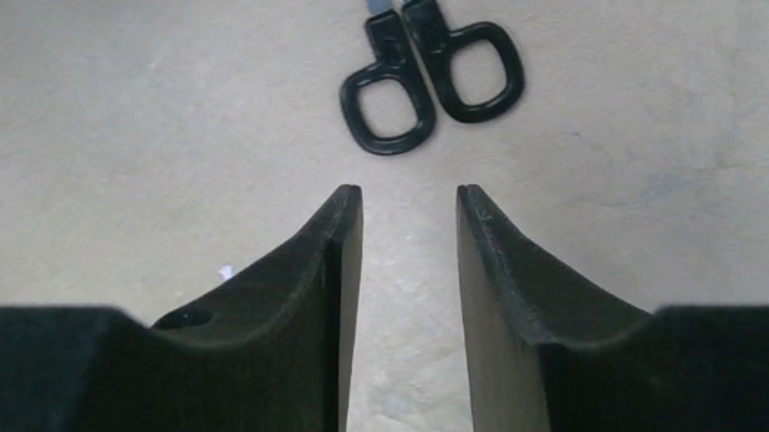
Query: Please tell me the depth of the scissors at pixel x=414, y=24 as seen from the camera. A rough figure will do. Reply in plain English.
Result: Around 220 millimetres.
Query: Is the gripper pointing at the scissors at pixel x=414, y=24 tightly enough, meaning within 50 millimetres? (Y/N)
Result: Y
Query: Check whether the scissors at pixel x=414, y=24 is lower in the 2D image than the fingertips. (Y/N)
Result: N.
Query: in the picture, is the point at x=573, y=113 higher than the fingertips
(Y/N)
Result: Y.
